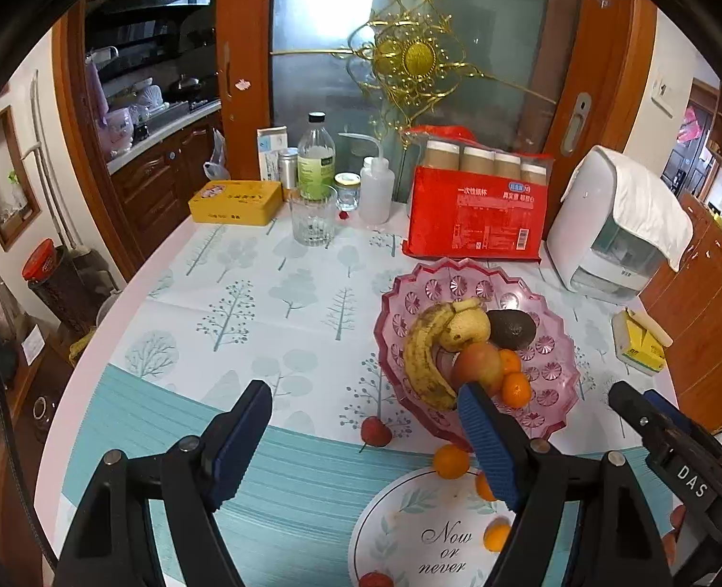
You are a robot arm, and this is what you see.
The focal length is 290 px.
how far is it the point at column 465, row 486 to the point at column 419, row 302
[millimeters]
241 millimetres

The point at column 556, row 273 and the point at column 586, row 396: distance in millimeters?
287 millimetres

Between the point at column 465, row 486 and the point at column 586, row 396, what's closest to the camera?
the point at column 465, row 486

